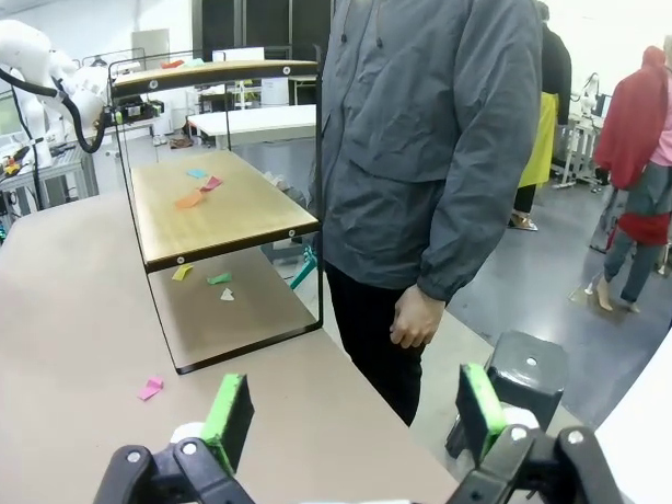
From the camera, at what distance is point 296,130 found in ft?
6.375

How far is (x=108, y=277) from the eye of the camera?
25.16 inches

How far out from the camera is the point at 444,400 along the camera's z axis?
138.8cm

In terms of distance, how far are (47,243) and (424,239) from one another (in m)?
0.830

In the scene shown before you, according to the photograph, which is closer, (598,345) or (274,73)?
(274,73)

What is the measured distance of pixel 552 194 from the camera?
3.653 meters

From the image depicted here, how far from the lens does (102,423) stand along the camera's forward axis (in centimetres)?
37.0

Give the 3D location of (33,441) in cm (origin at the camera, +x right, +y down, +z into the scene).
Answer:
(-35.9, 22.0, 32.8)

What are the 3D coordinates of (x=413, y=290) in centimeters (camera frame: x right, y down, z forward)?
(12.5, 6.3, 63.1)

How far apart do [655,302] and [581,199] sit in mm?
1920

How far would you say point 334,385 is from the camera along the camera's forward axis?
0.452 metres

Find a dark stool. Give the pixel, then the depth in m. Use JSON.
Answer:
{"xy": [529, 365], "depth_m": 1.047}

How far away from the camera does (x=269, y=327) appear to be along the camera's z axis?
54.4cm

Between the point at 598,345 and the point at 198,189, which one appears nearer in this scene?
the point at 198,189

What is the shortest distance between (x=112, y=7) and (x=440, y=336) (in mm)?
7144

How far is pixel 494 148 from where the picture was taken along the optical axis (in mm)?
485

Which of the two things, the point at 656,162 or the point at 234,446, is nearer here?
the point at 234,446

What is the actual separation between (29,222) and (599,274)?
2.731 metres

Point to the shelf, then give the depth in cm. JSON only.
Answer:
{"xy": [207, 210], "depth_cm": 48.9}
